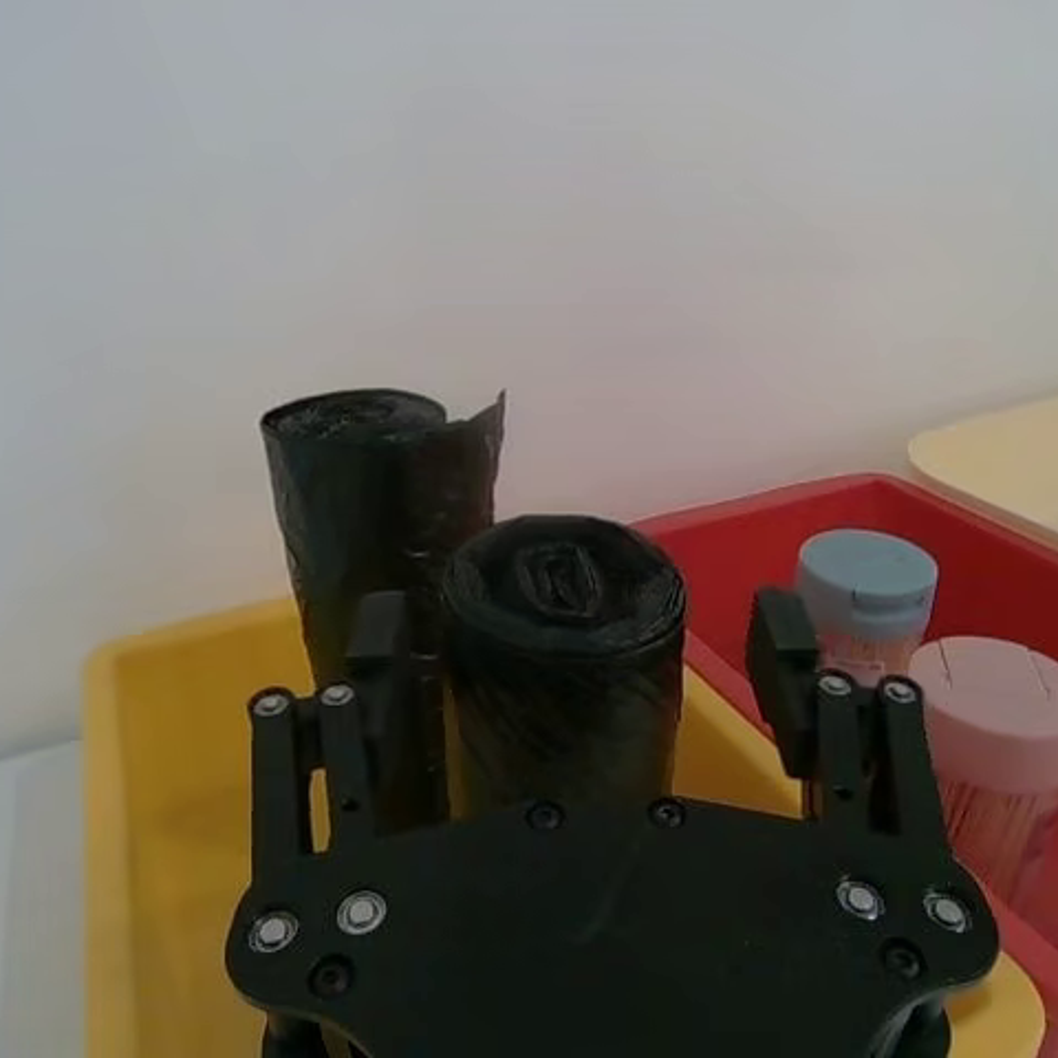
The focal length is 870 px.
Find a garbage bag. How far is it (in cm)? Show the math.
Pixel: (565, 607)
Edges: (446, 667), (682, 660)
Apparent size = √((682 - 446)² + (667 - 660)²) = 236 px
Actual size ≈ 3.9 cm
Distance = focal length · actual size / apparent size = 870 · 3.9 / 236 = 14.4 cm
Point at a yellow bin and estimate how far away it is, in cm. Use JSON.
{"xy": [164, 710], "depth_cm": 30.6}
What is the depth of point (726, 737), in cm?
25.5
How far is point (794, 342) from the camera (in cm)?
45.8
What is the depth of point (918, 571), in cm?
31.5
